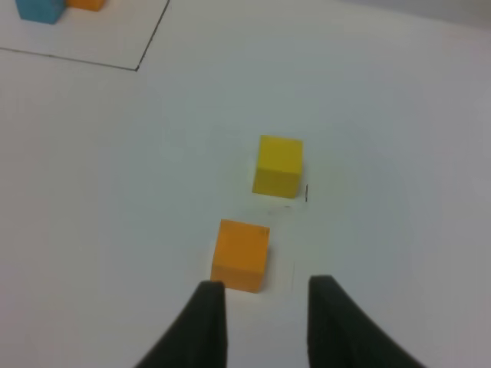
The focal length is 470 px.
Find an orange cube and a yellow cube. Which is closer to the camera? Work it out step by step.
Orange cube: at (242, 255), depth ≈ 35.4 cm
Yellow cube: at (278, 165), depth ≈ 41.0 cm
Comparison: 35.4 < 41.0
Answer: orange cube
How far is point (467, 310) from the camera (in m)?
0.392
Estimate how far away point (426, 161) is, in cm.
49.3
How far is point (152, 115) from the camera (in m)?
0.484
